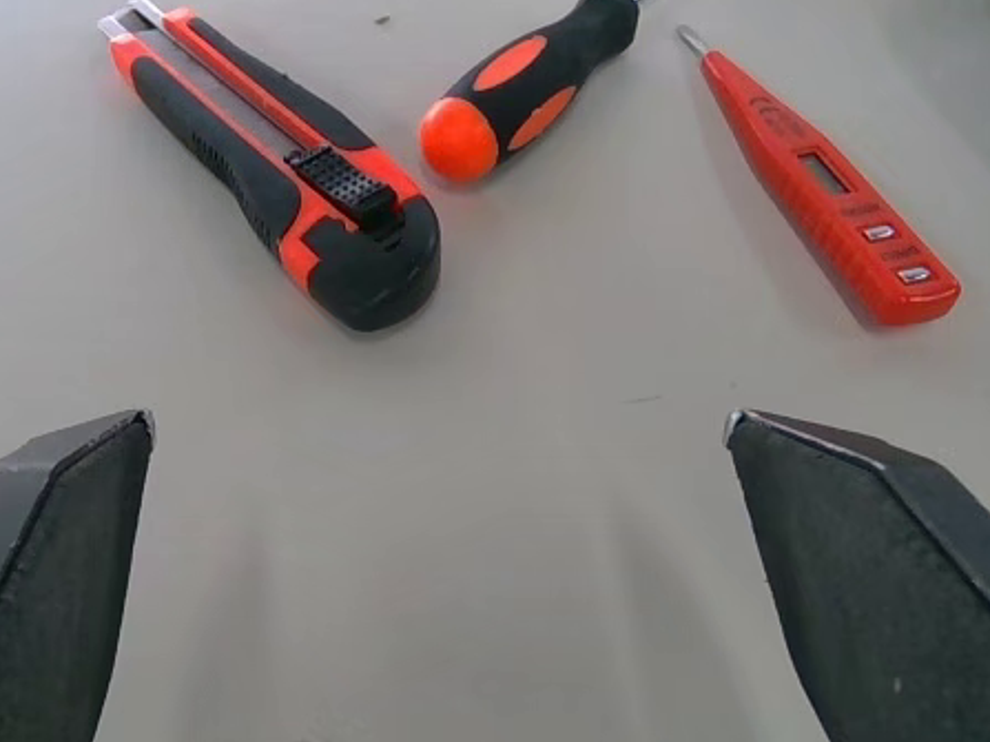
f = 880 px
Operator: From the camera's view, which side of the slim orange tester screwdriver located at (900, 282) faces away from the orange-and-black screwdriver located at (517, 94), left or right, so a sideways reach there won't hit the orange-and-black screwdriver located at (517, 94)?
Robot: right
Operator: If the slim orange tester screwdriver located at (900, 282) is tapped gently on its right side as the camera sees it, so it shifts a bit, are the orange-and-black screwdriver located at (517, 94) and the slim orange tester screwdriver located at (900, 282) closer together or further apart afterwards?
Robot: closer together
